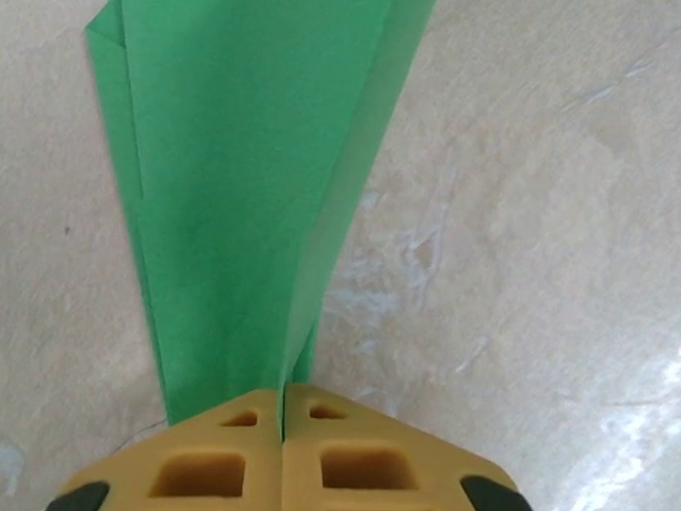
[request] to point at the folded green paper at column 266, row 80 how must the gripper move in left right and up down
[reply] 3 mm left, 44 mm up
[request] Measured only along the gripper's pointing direction, how far away from the fingertips is the folded green paper at column 266, row 80?
[reply] approximately 44 mm
